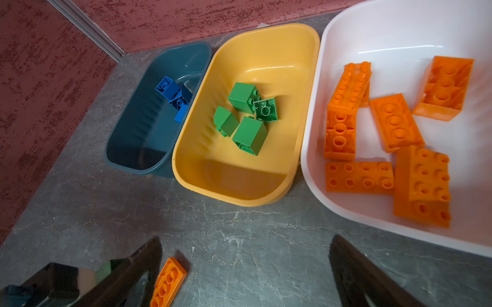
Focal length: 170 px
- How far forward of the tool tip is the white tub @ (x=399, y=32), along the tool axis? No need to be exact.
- About 8 in, forward only.
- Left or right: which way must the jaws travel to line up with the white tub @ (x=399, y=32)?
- Easy: right.
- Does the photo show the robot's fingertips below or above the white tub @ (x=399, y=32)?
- In the photo, the robot's fingertips are below the white tub @ (x=399, y=32).
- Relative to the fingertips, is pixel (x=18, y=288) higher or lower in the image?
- Pixel (x=18, y=288) is lower in the image.
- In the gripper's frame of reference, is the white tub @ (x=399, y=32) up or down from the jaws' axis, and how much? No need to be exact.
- Go 4 in up.
